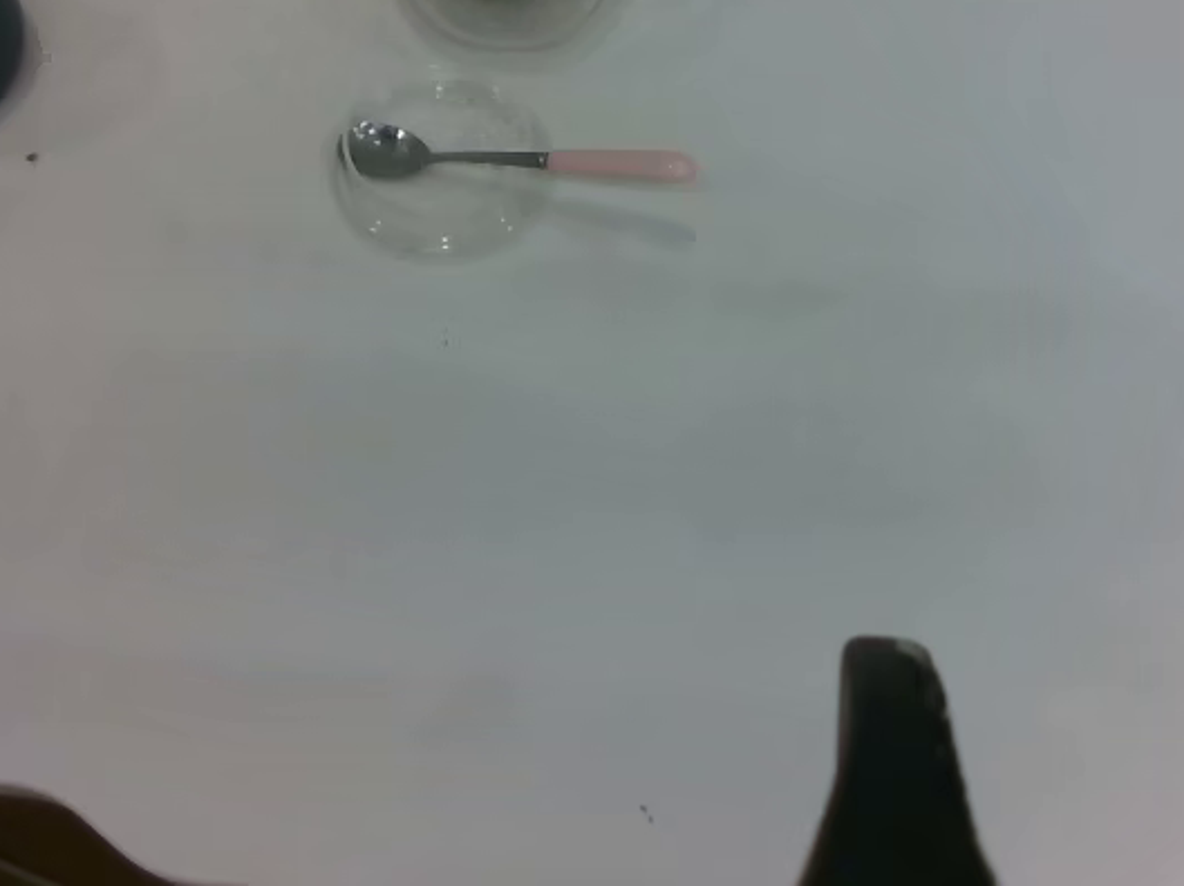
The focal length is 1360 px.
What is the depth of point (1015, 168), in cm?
57.0
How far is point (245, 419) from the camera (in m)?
0.49
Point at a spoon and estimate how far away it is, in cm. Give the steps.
Position in the image: (388, 153)
Opposite edges: (347, 147), (685, 181)
Size in the image = √((685 - 347)² + (181 - 147)²) = 340 px
Physical size ≈ 13.7 cm
Distance = focal length · physical size / size in the image = 1360 · 13.7 / 340 = 54.8 cm
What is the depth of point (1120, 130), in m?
0.58
